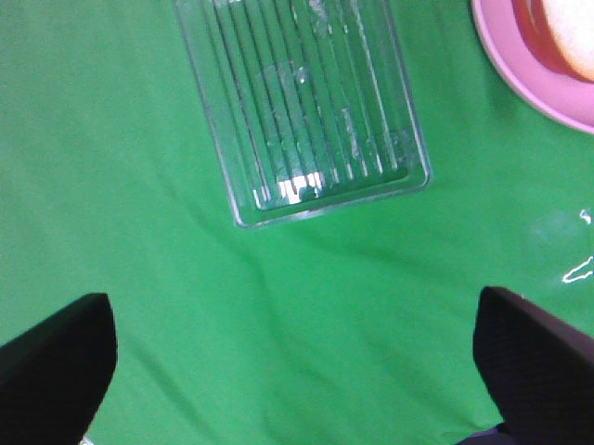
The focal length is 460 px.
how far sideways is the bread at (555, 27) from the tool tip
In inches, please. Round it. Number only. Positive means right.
7
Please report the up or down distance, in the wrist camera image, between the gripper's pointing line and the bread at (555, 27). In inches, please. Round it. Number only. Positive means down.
-3
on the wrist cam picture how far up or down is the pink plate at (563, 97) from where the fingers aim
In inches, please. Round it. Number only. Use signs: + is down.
-1
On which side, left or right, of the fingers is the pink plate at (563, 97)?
right
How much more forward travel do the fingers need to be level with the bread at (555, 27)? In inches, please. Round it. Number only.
8
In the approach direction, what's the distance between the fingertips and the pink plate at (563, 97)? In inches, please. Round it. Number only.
8
